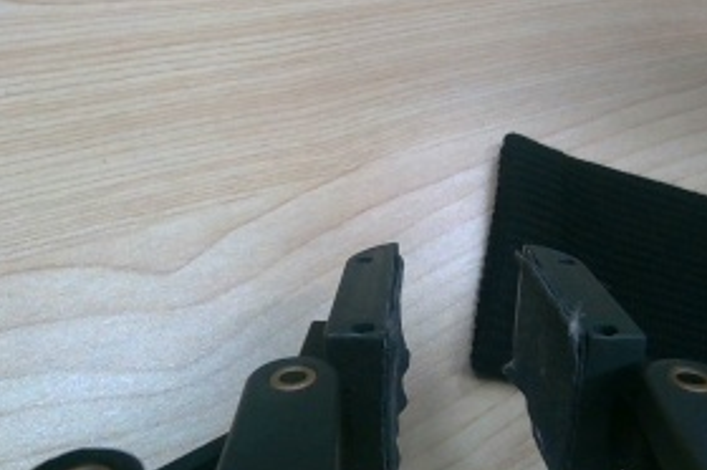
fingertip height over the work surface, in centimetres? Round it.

2 centimeters

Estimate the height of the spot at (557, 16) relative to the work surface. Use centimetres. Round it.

0 centimeters

